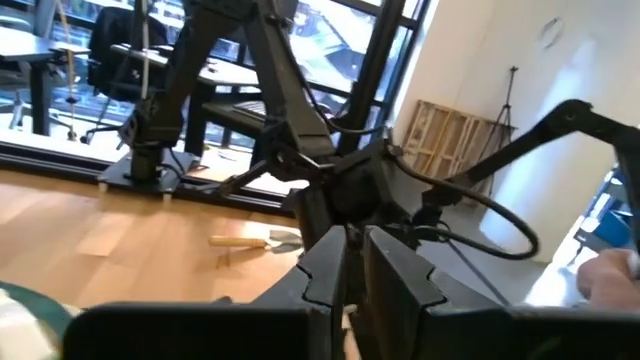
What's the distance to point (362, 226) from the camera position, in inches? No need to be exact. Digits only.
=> 12
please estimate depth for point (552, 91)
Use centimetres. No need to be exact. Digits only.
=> 299
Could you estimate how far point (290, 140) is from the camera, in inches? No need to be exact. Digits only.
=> 13
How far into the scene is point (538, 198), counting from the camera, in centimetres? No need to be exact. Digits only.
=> 297
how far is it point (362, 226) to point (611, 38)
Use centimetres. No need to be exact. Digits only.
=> 350
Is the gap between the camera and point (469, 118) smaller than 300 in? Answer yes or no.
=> Yes.
